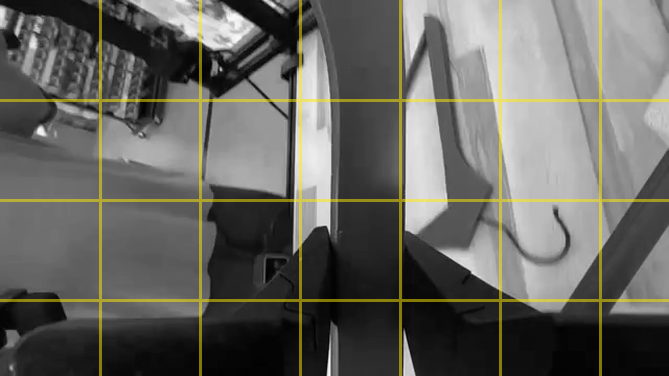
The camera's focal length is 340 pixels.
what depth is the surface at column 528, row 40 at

35.3 cm.

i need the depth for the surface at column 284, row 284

6.8 cm.

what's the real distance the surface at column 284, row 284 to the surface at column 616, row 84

36.0 cm.

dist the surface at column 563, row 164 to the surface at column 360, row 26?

30.3 cm.

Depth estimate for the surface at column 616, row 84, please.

29.3 cm.

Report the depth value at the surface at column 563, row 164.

30.6 cm.

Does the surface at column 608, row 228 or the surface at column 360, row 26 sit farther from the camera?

The surface at column 608, row 228.

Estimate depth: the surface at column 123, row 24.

58.4 cm.

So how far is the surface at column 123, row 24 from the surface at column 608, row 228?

73.7 cm.

